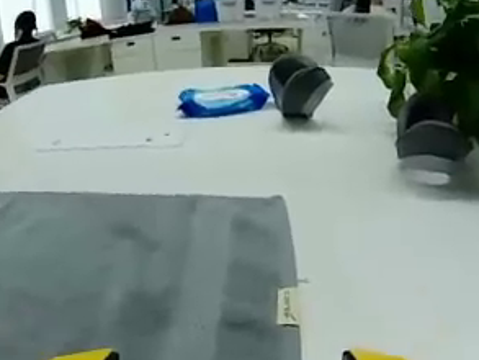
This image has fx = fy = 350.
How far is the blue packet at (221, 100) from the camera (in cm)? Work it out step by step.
True span ~ 17.8 cm
Endpoints: (178, 105), (268, 96)
Span in pixels = sqrt((268 - 178)**2 + (105 - 96)**2) = 90 px
Distance from the camera = focal length * true span / span in pixels = 350 * 17.8 / 90 = 69.2 cm
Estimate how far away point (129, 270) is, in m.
0.310
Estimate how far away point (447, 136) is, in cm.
34.8
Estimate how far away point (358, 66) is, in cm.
194.2
